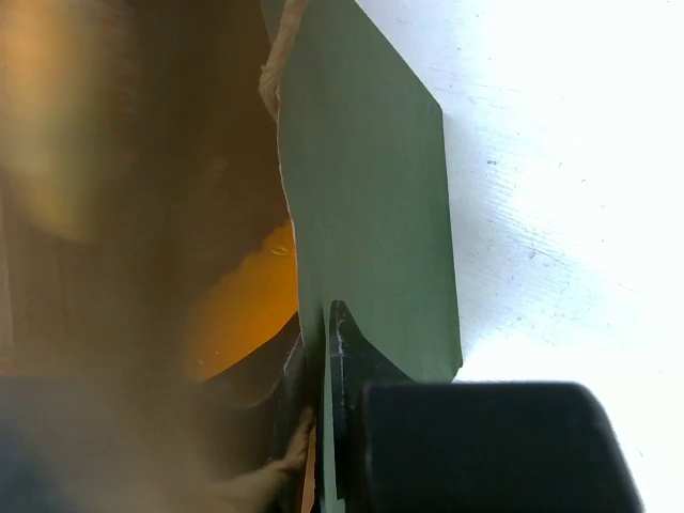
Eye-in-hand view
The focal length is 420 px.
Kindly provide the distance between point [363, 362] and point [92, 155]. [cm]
The 3D distance between point [363, 362] and point [92, 155] comes to 15.0 centimetres.
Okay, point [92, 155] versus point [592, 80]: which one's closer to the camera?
Of point [592, 80] and point [92, 155], the one nearer the lens is point [92, 155].
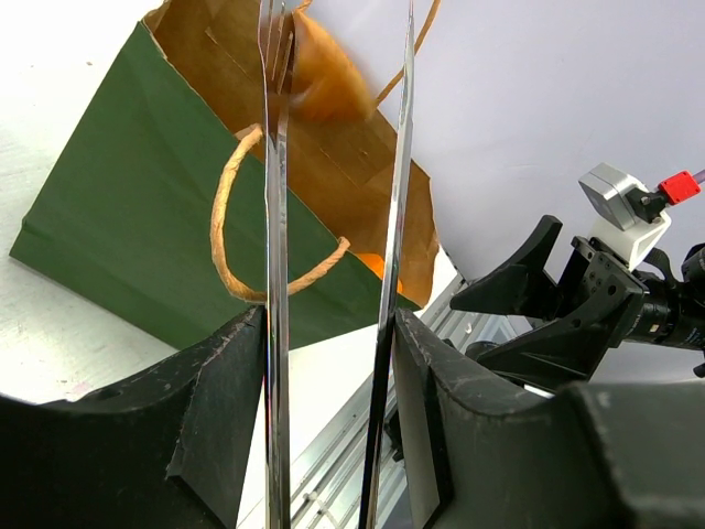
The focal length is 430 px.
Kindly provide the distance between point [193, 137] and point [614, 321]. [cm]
The 3D distance between point [193, 137] and point [614, 321] comes to 29.3 centimetres.
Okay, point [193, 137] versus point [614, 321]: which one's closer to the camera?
Of point [614, 321] and point [193, 137], the one nearer the lens is point [193, 137].
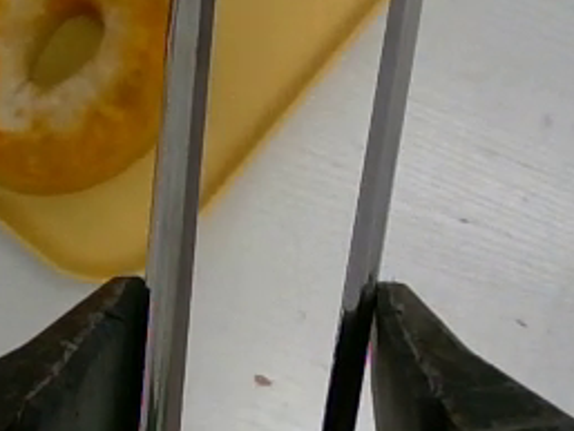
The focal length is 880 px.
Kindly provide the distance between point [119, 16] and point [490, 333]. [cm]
The 3D distance between point [119, 16] and point [490, 333] comes to 18.9 centimetres.
